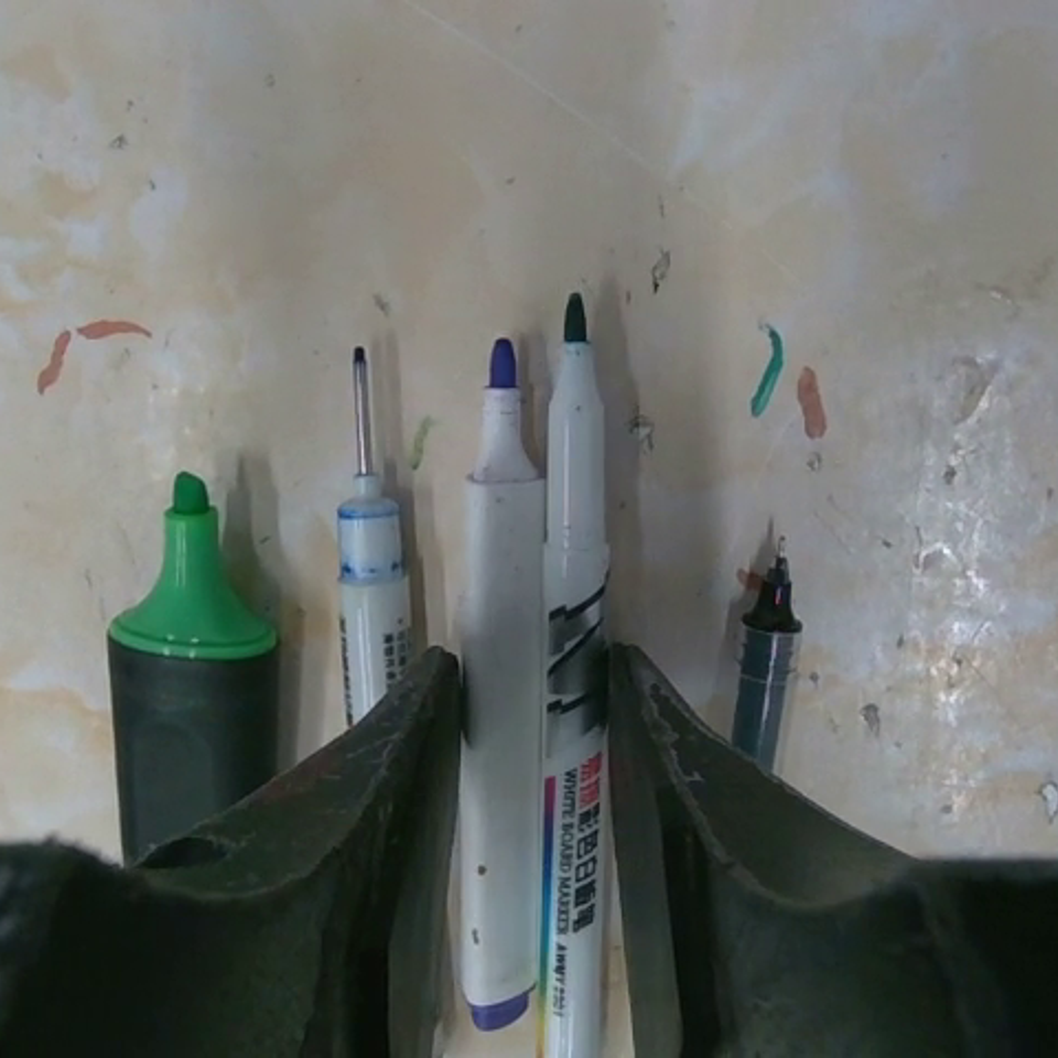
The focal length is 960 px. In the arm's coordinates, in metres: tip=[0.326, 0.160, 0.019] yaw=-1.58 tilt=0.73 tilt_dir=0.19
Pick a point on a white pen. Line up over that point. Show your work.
White pen: at (501, 611)
Spot straight below the gripper: (537, 667)
Offset right in the image ≈ -0.004 m
Offset up in the image ≈ 0.009 m
Image right, in the arm's axes = (cos(yaw), sin(yaw)) = (cos(-1.58), sin(-1.58)) = (-0.009, -1.000)
Image up, in the arm's axes = (-sin(yaw), cos(yaw)) = (1.000, -0.009)
Move = offset right * image right + offset up * image up = -0.004 * (-0.009, -1.000) + 0.009 * (1.000, -0.009) = (0.009, 0.004) m
New position = tip + move = (0.326, 0.160) + (0.009, 0.004) = (0.335, 0.164) m
Distance to move = sqrt(0.009^2 + 0.004^2) = 0.010 m
Lined up already (within 0.02 m)? 0.010 < 0.02, so yes
